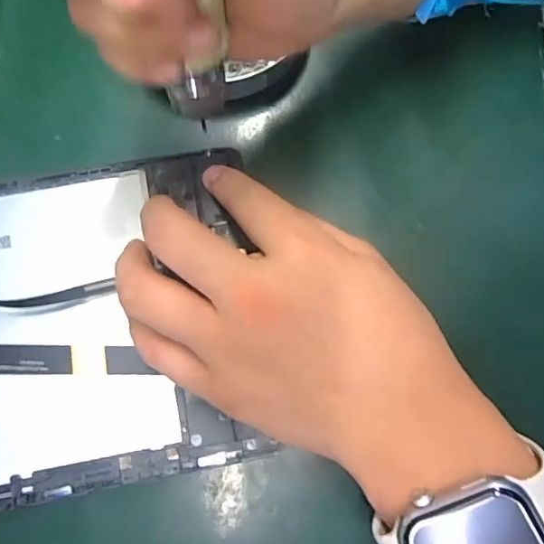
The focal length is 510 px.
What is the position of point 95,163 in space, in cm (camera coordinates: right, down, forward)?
(-10.0, -6.2, 27.6)

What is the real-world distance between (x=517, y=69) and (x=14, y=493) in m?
0.350

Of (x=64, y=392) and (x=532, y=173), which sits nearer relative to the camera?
(x=64, y=392)

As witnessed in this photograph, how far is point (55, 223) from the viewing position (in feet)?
0.818

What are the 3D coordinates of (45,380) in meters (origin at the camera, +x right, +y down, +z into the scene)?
(-0.103, 0.048, 0.232)

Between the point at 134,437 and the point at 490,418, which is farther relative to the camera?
the point at 134,437

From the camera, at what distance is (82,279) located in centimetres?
23.4

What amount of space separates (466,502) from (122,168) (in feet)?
0.682

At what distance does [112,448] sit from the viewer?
9.01 inches

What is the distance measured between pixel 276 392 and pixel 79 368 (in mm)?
98

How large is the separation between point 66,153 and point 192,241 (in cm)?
13.4

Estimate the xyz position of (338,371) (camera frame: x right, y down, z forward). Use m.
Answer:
(0.024, 0.036, 0.196)

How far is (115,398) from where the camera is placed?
0.760ft

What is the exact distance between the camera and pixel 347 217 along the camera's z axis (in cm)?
28.7

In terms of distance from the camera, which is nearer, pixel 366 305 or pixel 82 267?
pixel 366 305

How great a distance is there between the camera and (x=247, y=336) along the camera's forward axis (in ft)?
0.624

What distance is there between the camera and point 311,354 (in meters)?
0.193

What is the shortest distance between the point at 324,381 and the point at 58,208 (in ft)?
0.521

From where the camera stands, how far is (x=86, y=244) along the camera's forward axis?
0.801 feet

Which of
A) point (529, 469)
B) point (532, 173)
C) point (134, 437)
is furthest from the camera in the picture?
point (532, 173)

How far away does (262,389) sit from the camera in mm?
195

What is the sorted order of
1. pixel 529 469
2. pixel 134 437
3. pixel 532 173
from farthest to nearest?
pixel 532 173 > pixel 134 437 > pixel 529 469
